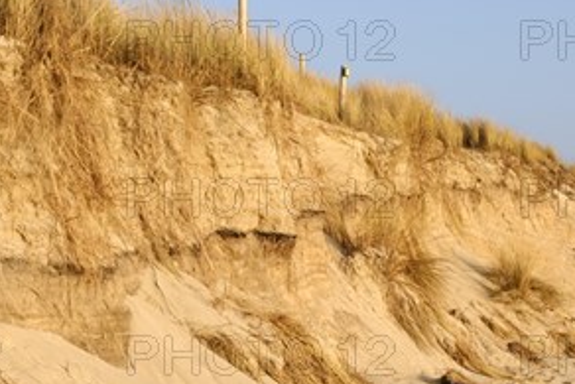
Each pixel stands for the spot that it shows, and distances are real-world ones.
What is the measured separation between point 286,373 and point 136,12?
366 centimetres

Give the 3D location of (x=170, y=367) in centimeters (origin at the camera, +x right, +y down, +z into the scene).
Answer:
(-94, 140, 846)

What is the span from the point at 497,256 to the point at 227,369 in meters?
5.99

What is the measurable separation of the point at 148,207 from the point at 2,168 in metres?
1.49

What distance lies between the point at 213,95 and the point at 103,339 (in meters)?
2.86

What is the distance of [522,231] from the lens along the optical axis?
14.9 meters

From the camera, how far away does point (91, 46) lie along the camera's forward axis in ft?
30.1

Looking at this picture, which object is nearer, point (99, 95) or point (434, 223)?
point (99, 95)

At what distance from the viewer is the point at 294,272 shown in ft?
34.0

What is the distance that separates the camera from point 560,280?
1435 centimetres

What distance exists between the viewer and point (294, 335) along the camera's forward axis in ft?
30.9

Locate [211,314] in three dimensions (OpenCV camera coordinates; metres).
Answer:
(-0.66, 1.06, 9.17)

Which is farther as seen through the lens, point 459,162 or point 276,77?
point 459,162

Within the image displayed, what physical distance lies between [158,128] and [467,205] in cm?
606

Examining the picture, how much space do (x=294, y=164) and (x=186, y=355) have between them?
3002mm

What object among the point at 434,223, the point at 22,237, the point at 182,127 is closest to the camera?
the point at 22,237

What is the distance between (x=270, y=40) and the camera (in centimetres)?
1119

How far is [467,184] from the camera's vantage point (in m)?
14.4

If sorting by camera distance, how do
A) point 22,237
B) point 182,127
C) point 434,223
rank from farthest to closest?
1. point 434,223
2. point 182,127
3. point 22,237

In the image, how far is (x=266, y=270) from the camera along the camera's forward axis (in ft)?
33.0

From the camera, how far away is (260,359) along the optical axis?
29.7ft

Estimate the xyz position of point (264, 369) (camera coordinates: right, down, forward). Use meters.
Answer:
(-0.19, 1.51, 8.99)
